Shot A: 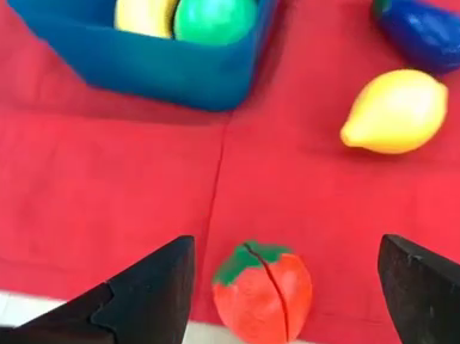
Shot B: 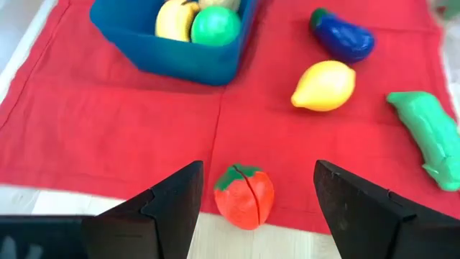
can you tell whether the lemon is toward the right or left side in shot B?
right
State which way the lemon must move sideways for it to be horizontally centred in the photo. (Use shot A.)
left
